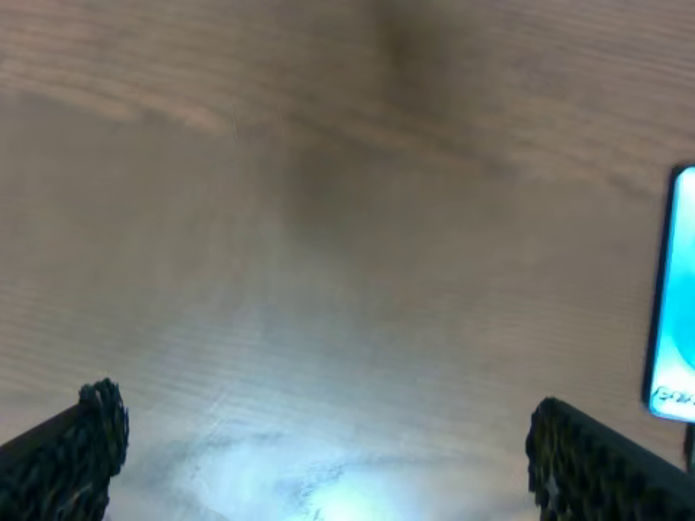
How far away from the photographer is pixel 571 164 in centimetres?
30.9

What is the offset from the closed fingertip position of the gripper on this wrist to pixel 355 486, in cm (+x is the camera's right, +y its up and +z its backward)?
(1.0, -10.7, -19.6)

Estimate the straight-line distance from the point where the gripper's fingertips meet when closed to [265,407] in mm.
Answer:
209

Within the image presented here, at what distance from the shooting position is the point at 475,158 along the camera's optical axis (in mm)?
305

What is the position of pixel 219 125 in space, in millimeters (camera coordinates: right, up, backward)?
(-82, 87, -298)

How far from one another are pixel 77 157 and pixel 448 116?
239mm

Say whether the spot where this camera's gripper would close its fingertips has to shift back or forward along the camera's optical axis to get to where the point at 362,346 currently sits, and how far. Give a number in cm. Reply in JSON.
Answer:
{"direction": "forward", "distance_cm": 20.0}

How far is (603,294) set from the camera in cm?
30.5

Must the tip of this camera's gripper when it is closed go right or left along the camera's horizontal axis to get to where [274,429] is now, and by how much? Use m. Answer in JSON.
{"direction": "left", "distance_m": 0.041}

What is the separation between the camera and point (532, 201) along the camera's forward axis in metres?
0.306

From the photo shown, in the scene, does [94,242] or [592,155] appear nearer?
[94,242]

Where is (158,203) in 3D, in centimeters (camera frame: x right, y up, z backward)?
(-12.0, 3.6, -29.3)

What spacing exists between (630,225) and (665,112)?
0.079m

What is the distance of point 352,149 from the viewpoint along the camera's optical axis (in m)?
0.301

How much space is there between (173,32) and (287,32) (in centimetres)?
7.4

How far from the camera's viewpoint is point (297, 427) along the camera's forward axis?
11.44 inches

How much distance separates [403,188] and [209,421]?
19.0cm

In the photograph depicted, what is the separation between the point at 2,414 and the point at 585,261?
380 mm

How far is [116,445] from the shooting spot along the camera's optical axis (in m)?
0.095

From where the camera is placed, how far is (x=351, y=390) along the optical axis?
294 millimetres

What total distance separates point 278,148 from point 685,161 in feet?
0.866

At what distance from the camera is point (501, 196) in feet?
1.000

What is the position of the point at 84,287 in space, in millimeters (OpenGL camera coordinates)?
(-166, -17, -288)
